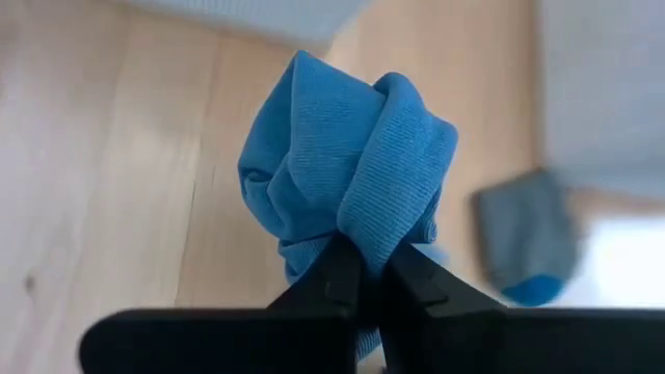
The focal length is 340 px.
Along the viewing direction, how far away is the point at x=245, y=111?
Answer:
Estimated at 212 mm.
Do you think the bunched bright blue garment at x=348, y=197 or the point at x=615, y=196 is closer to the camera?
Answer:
The bunched bright blue garment at x=348, y=197 is closer to the camera.
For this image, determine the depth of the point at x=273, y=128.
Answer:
The point at x=273, y=128 sits about 112 mm away.
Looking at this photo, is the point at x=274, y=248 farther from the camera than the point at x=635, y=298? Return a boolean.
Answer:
false
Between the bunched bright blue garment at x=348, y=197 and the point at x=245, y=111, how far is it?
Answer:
Around 151 mm.
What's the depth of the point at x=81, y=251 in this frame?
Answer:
170 mm.
